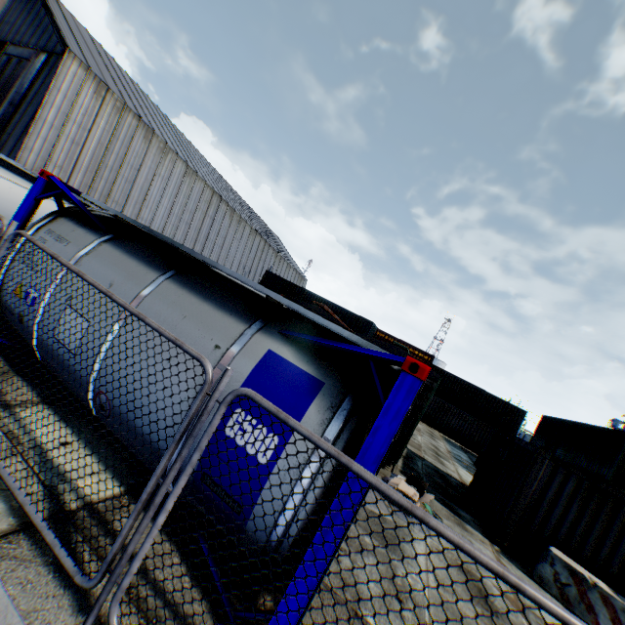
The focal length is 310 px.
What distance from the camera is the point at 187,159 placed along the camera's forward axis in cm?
3238

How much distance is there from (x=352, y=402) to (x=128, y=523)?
2.09 meters

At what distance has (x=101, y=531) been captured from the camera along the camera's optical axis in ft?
10.4

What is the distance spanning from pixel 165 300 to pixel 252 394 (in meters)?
2.34

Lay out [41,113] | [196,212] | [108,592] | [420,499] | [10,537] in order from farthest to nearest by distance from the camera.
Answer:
[196,212]
[41,113]
[420,499]
[10,537]
[108,592]

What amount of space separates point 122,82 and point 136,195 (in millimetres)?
10721

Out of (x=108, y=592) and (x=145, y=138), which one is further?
(x=145, y=138)

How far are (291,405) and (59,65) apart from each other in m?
30.5

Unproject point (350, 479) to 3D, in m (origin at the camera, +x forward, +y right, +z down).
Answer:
(2.73, 0.33, 1.46)

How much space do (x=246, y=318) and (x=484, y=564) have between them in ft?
9.93

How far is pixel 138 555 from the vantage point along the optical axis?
7.78 ft

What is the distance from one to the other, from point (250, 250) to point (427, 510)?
1579 inches

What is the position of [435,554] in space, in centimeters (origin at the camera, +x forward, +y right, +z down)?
(643, 252, 498)

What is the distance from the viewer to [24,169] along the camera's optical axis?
10.6m

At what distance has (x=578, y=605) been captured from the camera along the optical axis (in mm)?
7270

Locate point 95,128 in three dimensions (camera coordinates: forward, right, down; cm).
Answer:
(2308, -1605, -1359)

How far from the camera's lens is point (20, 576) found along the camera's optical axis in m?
2.47

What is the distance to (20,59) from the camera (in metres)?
22.9

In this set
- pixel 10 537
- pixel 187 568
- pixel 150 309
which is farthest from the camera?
pixel 150 309

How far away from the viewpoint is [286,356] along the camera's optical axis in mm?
3426

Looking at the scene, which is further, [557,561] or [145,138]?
[145,138]

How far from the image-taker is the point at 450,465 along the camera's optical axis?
56.3 ft
